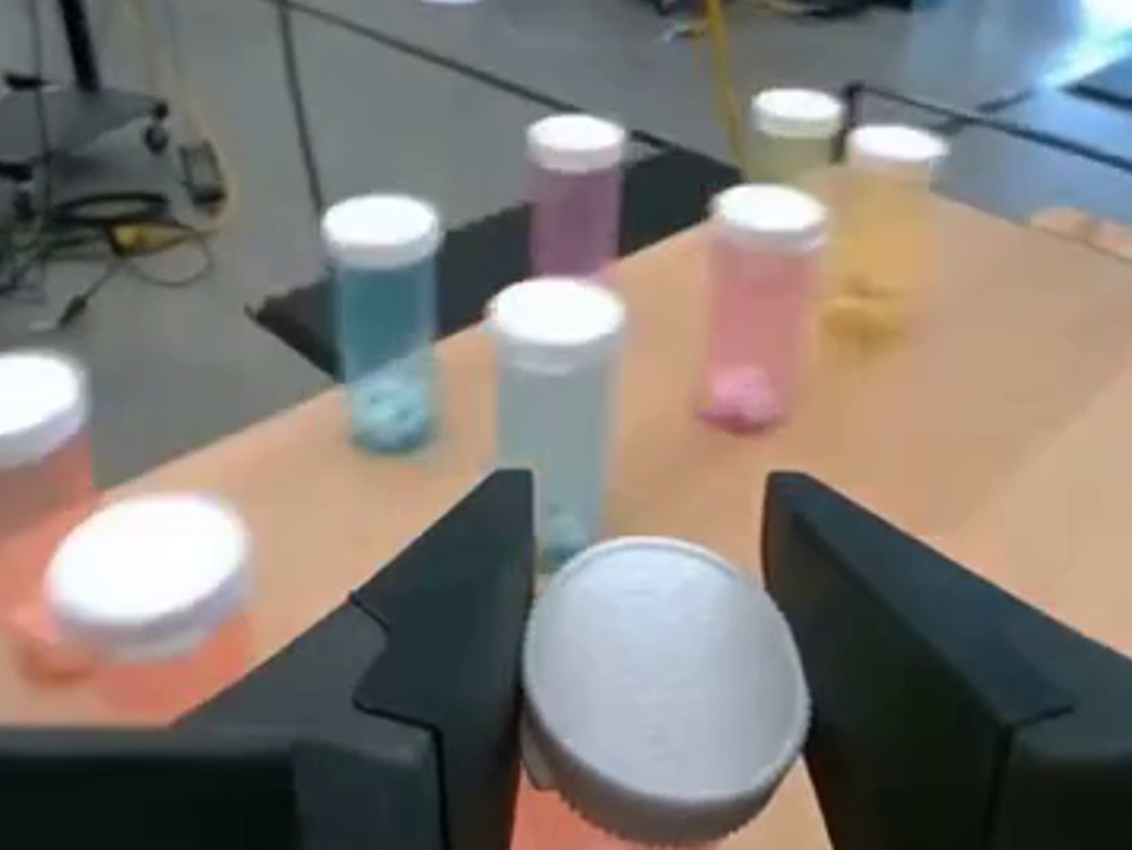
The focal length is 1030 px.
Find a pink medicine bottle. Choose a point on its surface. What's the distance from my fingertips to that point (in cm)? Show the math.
Where the fingertips would meet: pixel (652, 536), depth ~ 11.0 cm
Pink medicine bottle: pixel (772, 220), depth ~ 24.5 cm
Ahead = object depth - fingertip depth = 24.5 - 11.0 = 13.5 cm
Right of the fingertips ~ 4.1 cm
Down from the fingertips ~ -5.1 cm
Total distance = sqrt(ahead**2 + right**2 + down**2) = sqrt(13.5**2 + 4.1**2 + (-5.1)**2) = 15.0 cm
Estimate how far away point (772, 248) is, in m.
0.24
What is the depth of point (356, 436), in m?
0.27
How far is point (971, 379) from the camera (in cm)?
30.3
